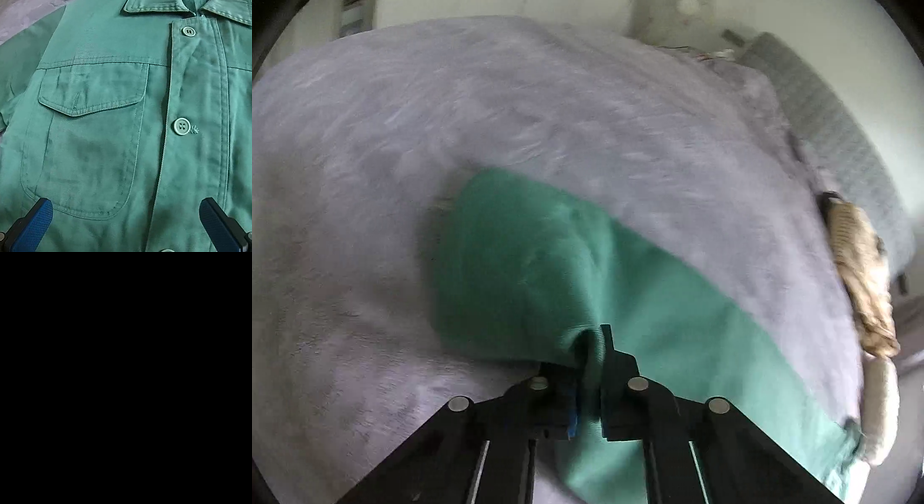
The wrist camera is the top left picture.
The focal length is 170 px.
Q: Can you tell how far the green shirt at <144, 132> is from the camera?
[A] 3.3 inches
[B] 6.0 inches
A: [B] 6.0 inches
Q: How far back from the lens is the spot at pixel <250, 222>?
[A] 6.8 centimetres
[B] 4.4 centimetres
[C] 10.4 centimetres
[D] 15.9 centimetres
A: [C] 10.4 centimetres
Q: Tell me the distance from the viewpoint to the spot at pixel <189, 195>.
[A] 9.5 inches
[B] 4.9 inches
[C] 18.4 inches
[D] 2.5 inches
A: [B] 4.9 inches
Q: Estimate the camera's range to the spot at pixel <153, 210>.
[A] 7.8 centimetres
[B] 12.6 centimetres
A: [B] 12.6 centimetres
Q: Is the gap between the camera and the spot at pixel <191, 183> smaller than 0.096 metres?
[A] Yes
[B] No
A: [B] No
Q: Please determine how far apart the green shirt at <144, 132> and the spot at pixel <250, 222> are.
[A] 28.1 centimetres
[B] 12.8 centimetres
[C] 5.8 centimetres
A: [B] 12.8 centimetres
